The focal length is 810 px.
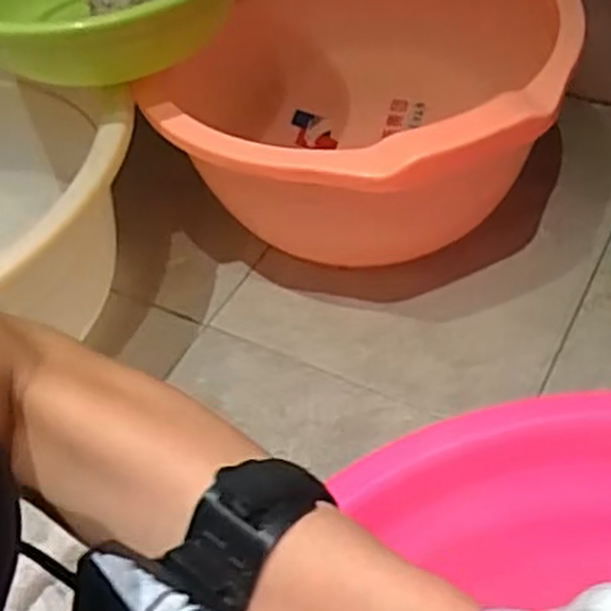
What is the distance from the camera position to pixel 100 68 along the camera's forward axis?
649 mm

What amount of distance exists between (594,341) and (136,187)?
0.464 m

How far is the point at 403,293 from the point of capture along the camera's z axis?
2.514 ft

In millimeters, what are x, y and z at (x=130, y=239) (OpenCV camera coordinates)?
(-171, -66, 823)

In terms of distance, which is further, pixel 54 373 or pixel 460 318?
pixel 460 318

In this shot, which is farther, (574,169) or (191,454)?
(574,169)

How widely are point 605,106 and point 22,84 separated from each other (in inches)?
24.34

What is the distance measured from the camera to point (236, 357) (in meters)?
0.726

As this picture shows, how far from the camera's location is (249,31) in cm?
84.4

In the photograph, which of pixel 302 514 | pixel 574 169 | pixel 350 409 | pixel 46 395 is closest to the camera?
pixel 302 514

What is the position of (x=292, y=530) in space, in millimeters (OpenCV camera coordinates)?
(-4, 83, 301)

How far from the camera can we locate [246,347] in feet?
2.401

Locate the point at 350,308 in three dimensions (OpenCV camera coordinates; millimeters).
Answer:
(43, 3, 745)

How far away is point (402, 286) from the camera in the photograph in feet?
2.512

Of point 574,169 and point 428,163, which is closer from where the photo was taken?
point 428,163

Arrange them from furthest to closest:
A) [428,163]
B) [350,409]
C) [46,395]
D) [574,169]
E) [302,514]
1. [574,169]
2. [350,409]
3. [428,163]
4. [46,395]
5. [302,514]

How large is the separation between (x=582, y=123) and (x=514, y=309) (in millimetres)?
293

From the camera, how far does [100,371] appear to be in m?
0.357

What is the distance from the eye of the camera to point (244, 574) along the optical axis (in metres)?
0.297

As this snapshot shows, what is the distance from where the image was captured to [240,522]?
11.75 inches

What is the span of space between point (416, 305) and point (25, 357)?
1.448 ft

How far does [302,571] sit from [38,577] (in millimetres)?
366

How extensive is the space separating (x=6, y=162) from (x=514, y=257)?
0.544 meters
